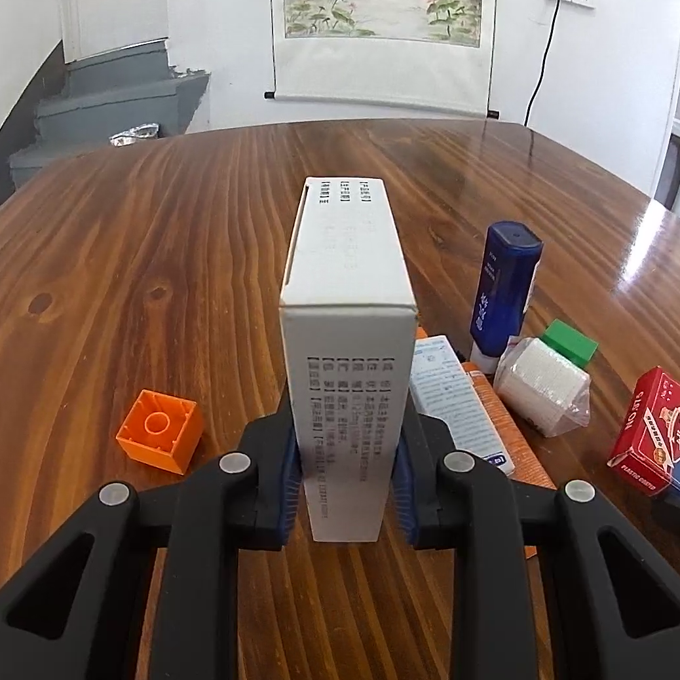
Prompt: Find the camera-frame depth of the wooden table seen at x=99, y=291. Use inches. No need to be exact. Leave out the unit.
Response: 11

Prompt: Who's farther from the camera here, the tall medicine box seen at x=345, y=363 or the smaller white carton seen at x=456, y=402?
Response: smaller white carton

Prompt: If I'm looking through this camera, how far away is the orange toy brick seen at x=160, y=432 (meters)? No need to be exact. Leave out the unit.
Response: 0.17

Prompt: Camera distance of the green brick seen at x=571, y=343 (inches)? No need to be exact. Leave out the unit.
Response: 8

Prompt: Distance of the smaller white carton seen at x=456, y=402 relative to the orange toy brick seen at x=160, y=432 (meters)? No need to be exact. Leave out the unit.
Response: 0.13

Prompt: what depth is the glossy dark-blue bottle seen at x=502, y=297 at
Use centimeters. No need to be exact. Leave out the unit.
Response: 18

